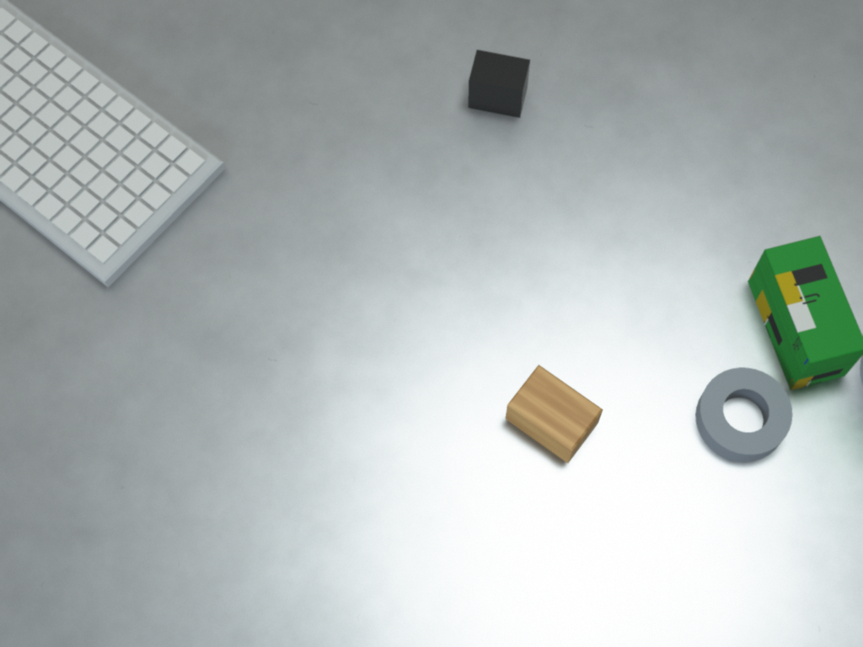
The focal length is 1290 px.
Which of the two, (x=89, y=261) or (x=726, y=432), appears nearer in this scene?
(x=726, y=432)

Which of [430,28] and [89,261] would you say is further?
[430,28]

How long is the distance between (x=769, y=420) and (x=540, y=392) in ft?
0.53

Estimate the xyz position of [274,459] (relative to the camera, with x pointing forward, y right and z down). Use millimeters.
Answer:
(914, -112, 97)

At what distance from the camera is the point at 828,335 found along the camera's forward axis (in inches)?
34.74

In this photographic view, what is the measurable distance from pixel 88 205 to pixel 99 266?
51 mm

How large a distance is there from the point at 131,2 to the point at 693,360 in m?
0.54

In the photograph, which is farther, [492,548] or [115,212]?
[115,212]

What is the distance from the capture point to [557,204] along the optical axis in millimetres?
987

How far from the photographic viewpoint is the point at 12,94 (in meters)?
1.01

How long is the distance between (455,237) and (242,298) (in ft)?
0.55

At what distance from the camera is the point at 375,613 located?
87.2 cm

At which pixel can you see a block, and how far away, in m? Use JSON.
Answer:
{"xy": [498, 83], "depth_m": 0.981}

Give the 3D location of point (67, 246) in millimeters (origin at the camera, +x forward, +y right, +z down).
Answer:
(963, -273, -58)

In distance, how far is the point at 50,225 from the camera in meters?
0.97

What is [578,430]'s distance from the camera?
0.88 m

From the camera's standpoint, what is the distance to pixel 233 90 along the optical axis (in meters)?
1.03

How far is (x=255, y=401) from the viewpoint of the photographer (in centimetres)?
93.0
